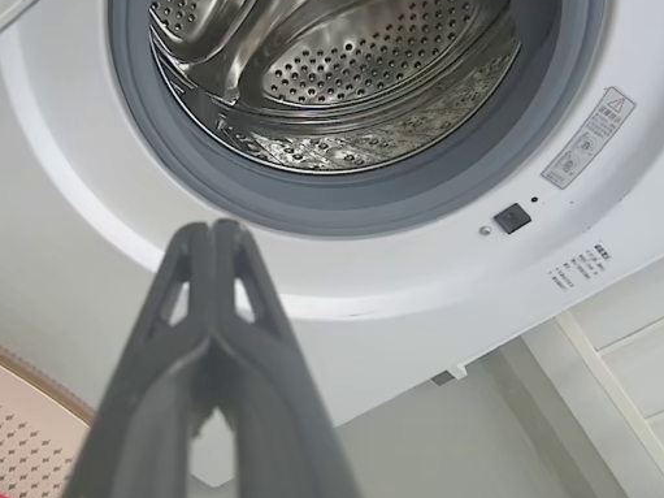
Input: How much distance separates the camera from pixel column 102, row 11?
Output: The camera is 42.5 cm from pixel column 102, row 11.
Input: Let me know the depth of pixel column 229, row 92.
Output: It's about 87.3 cm away.
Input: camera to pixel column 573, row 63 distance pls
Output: Close to 47.4 cm.
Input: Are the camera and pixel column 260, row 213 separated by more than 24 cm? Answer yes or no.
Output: yes
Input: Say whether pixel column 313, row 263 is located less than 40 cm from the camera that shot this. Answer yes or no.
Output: no
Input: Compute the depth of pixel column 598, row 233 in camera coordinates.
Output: Depth: 54.3 cm.
